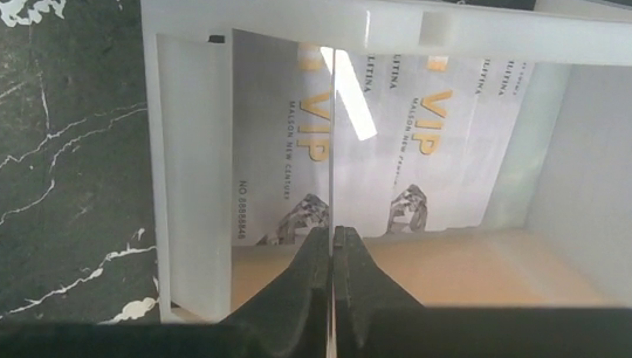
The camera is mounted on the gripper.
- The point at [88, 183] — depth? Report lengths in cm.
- 17.6 cm.
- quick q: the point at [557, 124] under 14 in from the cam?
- Yes.
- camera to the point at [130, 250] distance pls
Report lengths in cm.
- 19.2 cm.
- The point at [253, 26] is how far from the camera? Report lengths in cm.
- 11.2 cm.
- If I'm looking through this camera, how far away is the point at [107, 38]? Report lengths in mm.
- 157 mm.
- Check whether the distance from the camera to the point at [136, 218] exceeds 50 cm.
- No.
